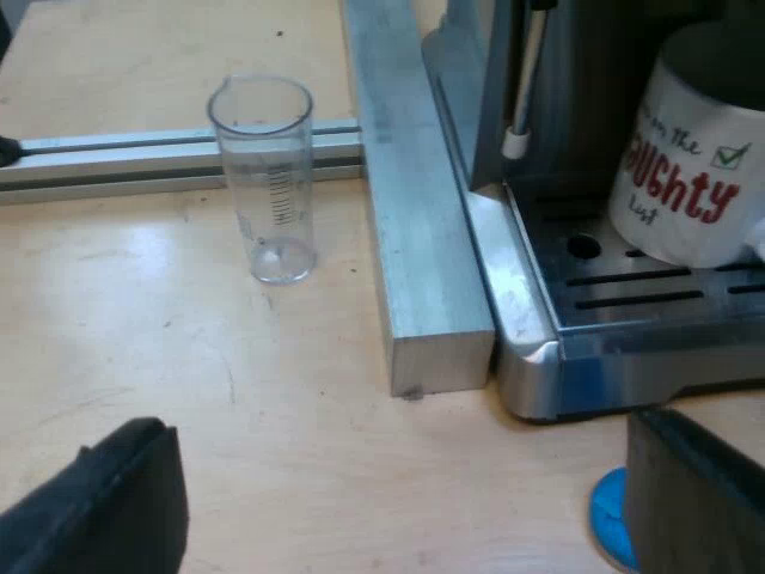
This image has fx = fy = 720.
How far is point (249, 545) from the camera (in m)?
0.330
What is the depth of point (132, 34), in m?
0.623
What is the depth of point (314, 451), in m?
0.361
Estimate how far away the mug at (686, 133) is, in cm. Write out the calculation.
Real size ~ 11.3 cm
Edge pixels: (686, 28), (686, 266)
Apparent size = 266 - 28 = 238 px
Distance = focal length * real size / apparent size = 720 * 11.3 / 238 = 34.2 cm
